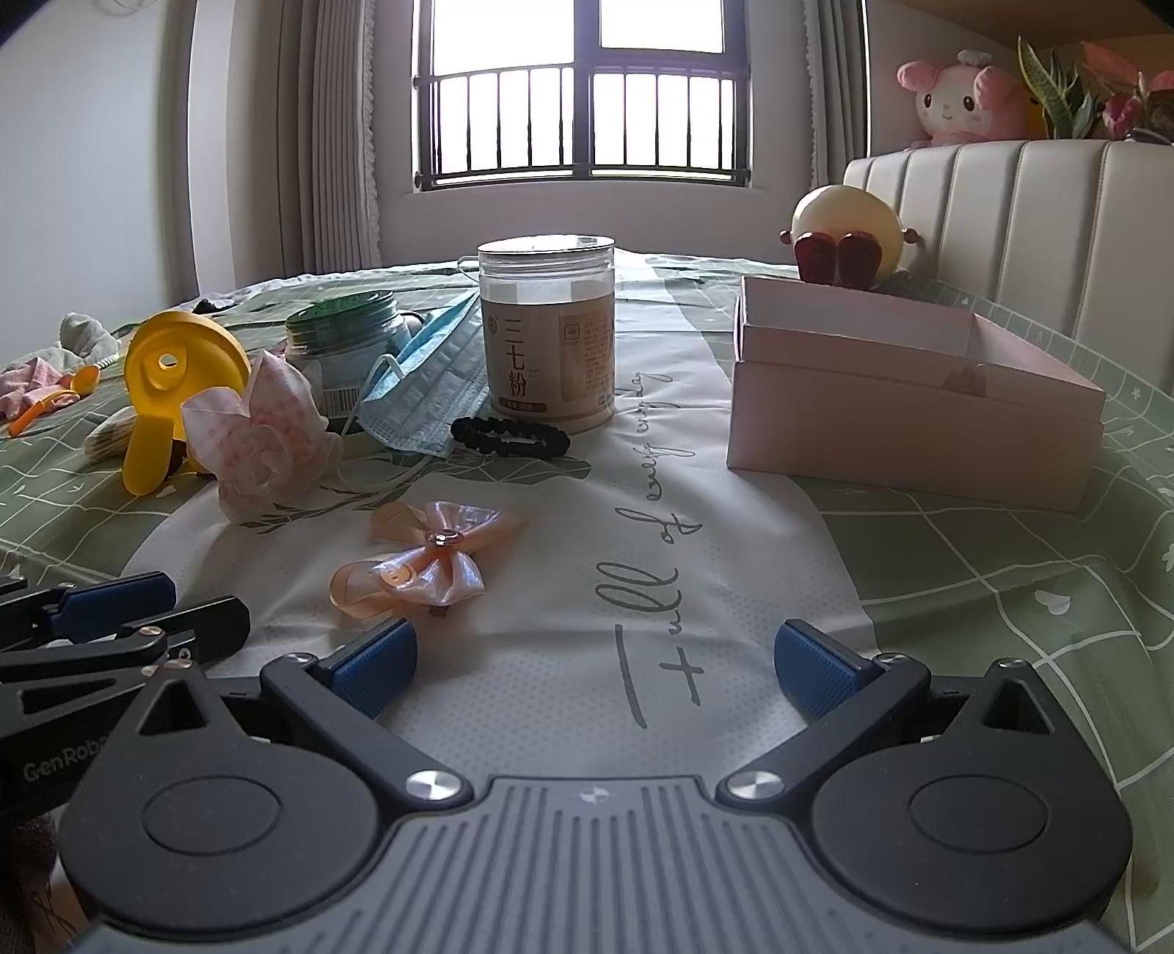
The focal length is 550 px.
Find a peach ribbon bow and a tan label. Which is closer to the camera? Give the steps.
Peach ribbon bow: pixel (430, 557), depth ≈ 16.6 cm
Tan label: pixel (547, 338), depth ≈ 26.4 cm
Compare the depths: 16.6 < 26.4
Answer: peach ribbon bow
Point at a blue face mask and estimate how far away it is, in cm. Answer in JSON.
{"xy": [430, 388], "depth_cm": 25.2}
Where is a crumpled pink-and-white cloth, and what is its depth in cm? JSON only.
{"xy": [257, 448], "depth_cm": 19.6}
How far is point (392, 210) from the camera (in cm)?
191.4
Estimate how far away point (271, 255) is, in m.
1.813
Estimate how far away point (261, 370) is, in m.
0.194
